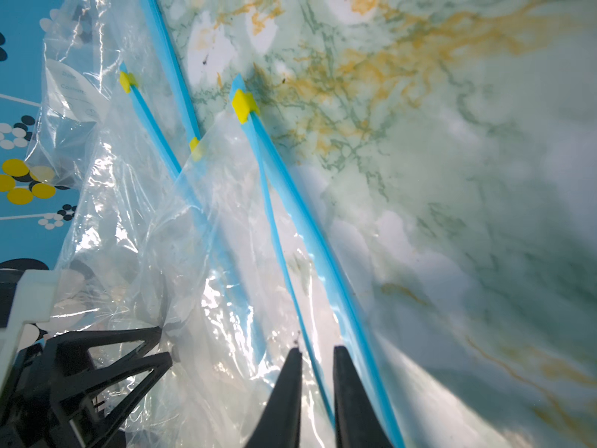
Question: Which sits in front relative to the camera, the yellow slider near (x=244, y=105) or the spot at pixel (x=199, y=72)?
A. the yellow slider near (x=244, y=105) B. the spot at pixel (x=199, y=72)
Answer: A.

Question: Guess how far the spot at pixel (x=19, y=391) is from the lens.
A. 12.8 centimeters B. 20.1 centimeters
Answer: B.

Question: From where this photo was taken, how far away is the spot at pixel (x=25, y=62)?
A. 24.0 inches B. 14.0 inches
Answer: B.

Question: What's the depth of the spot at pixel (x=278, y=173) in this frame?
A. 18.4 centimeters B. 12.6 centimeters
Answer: B.

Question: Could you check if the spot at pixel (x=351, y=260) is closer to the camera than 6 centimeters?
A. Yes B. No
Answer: B.

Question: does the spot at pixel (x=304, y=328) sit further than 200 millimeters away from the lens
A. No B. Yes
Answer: A.

